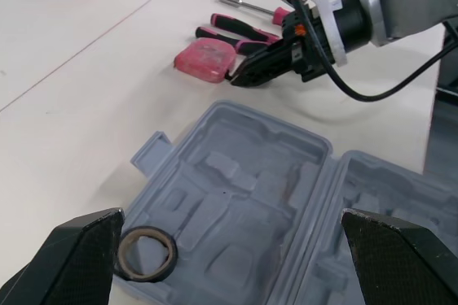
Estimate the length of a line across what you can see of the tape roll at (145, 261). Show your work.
Physical size ≈ 4.0 cm
Opposite edges: (142, 281), (152, 227)
Apparent size = sqrt((152 - 142)^2 + (281 - 227)^2) = 55 px
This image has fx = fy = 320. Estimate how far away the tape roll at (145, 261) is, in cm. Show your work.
Depth = focal length * physical size / apparent size = 320 * 4.0 / 55 = 23.3 cm
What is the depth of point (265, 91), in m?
0.35
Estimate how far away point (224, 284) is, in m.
0.22
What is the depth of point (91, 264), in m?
0.08
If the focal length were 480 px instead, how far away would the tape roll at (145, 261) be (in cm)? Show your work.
Depth = focal length * physical size / apparent size = 480 * 4.0 / 55 = 34.9 cm
